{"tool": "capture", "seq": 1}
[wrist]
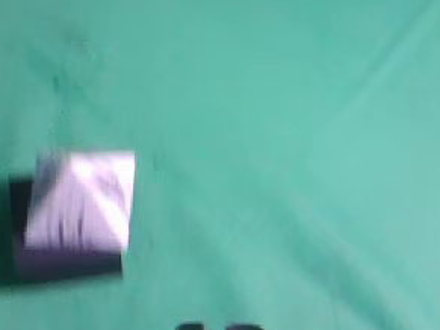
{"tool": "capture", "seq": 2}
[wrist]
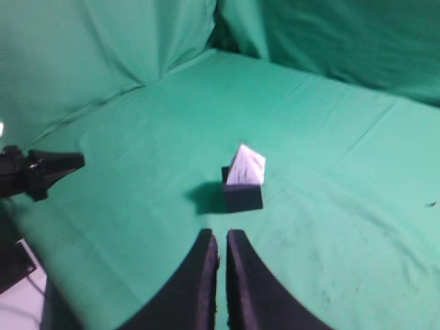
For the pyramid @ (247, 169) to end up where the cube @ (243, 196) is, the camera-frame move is 7 millimetres left, 46 millimetres down and 12 millimetres forward.
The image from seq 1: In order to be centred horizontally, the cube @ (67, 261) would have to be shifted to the right.
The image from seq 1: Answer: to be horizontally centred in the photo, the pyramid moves right.
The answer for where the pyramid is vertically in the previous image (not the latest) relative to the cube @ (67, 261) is up.
